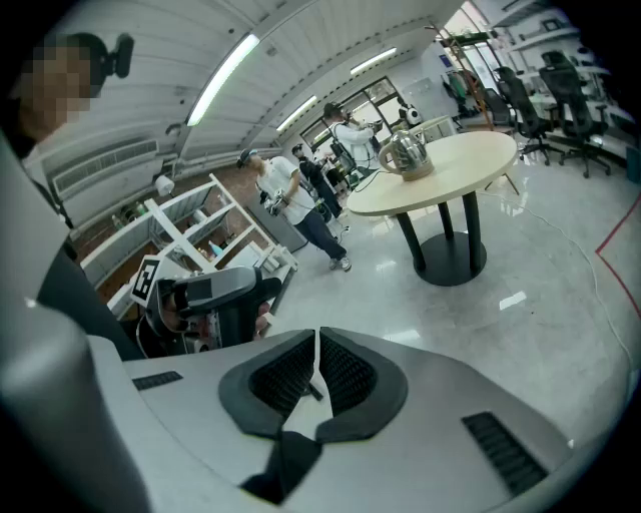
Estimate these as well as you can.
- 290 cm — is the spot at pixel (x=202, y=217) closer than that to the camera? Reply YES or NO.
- YES
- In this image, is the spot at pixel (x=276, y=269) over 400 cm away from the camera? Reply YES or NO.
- NO
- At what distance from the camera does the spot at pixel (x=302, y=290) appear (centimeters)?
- 199.7 cm
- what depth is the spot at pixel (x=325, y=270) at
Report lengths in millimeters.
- 2048 mm
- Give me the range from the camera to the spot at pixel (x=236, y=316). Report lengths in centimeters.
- 14.7 cm
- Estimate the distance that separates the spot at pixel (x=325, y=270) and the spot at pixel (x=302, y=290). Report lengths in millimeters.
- 404 mm
